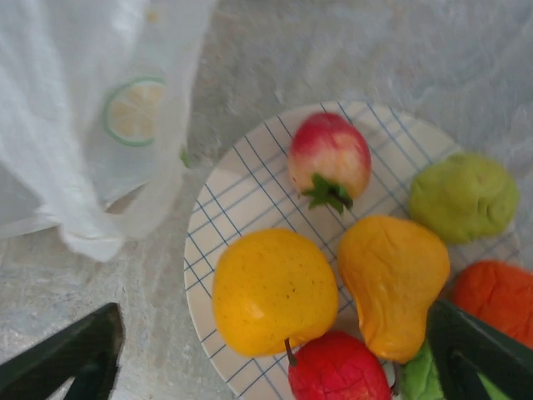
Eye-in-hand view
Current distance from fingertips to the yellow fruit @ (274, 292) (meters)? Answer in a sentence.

The gap from the gripper tips to the yellow fruit @ (274, 292) is around 0.078 meters.

